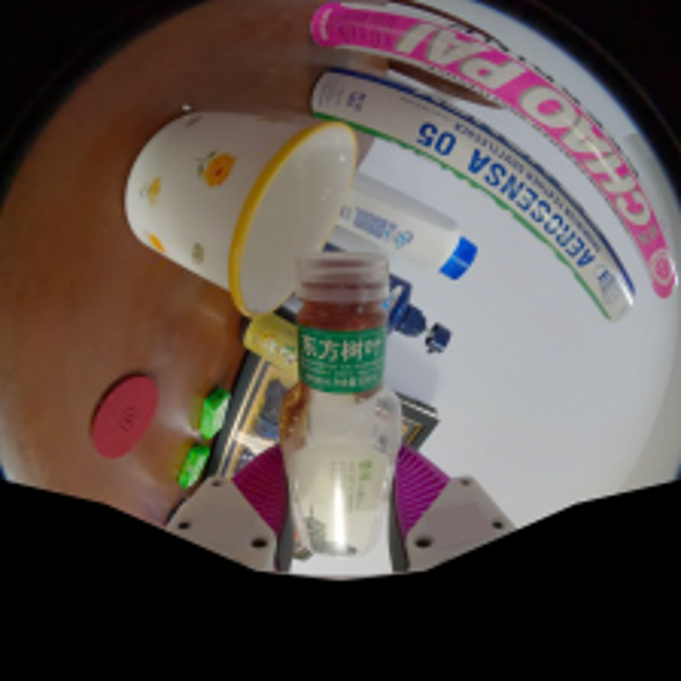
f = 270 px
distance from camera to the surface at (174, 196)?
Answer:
Close to 7.0 centimetres.
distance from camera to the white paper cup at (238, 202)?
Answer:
Close to 6.5 centimetres.
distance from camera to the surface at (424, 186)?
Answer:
Close to 40.5 centimetres.
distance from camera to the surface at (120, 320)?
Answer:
Close to 12.1 centimetres.
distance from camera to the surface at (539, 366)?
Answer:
Close to 44.4 centimetres.
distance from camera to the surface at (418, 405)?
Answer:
Close to 43.3 centimetres.
